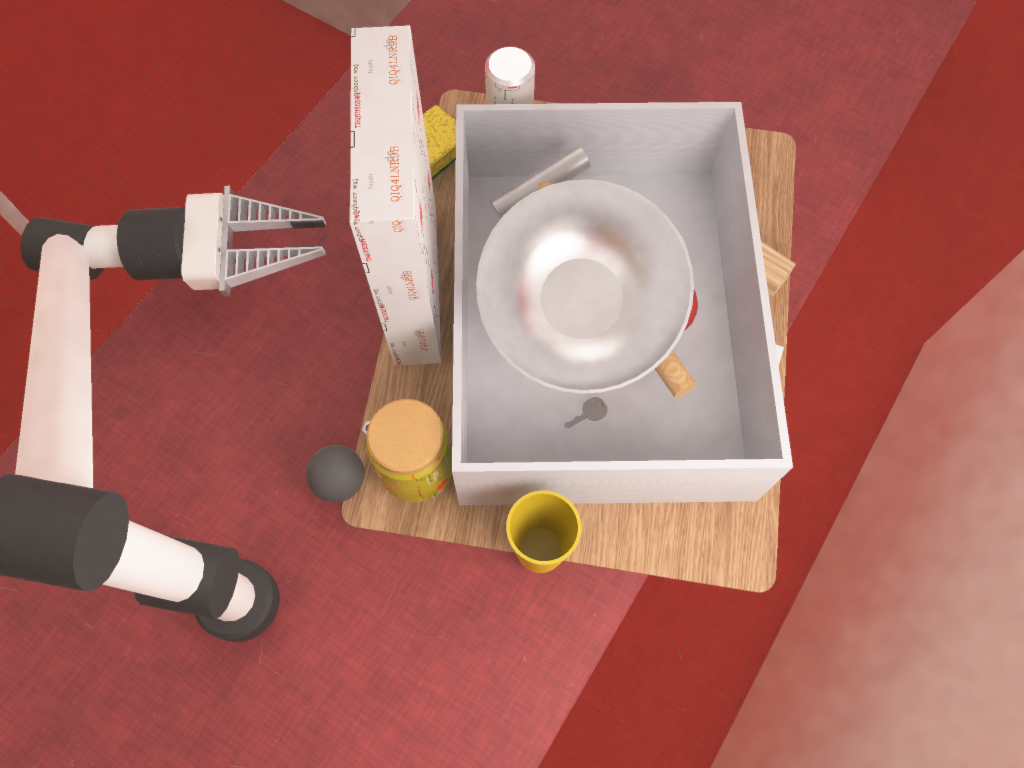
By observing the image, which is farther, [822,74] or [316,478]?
[822,74]

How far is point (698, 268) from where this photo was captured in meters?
0.970

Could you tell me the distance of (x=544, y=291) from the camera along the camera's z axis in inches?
33.47

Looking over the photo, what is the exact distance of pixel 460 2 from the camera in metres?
1.124

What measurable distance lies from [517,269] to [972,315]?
1.046 metres

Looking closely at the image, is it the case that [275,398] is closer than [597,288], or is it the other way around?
[597,288]

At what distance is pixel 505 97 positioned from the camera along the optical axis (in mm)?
922

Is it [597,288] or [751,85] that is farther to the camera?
[751,85]

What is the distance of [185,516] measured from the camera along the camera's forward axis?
86.8 centimetres

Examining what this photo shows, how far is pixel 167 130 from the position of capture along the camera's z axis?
1968 mm

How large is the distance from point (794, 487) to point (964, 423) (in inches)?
19.17

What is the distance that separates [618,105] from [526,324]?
0.866 feet

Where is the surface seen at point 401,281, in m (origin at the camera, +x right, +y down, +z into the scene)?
(-0.097, -0.090, 0.758)

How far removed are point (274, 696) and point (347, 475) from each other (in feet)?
0.702

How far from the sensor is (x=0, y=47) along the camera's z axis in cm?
205.7

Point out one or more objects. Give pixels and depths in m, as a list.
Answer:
- ball [335,473]: 0.825 m
- bowl [585,286]: 0.849 m

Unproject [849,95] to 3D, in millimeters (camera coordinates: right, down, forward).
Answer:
(417, -356, 1068)

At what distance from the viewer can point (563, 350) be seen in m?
0.840
